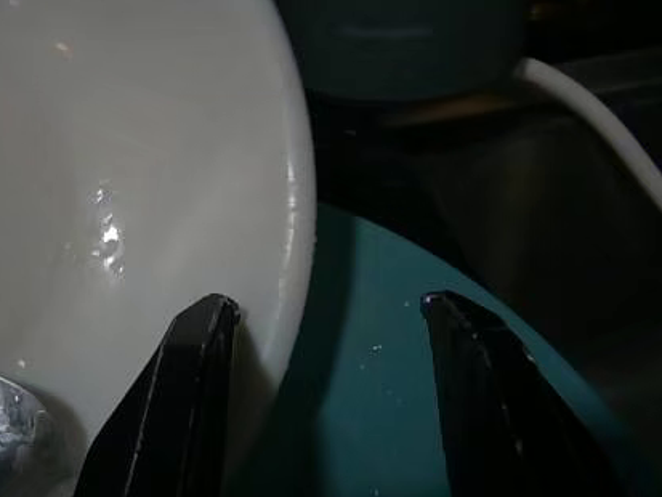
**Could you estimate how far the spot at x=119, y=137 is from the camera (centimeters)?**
About 12.8 centimeters from the camera.

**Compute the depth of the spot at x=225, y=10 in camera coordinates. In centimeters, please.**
Around 11.1 centimeters.

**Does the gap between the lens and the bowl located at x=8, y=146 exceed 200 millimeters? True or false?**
false

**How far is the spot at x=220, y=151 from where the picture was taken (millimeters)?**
Its depth is about 119 millimeters.

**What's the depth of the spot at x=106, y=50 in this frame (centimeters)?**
Roughly 12.5 centimeters.

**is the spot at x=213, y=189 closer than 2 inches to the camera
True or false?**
false

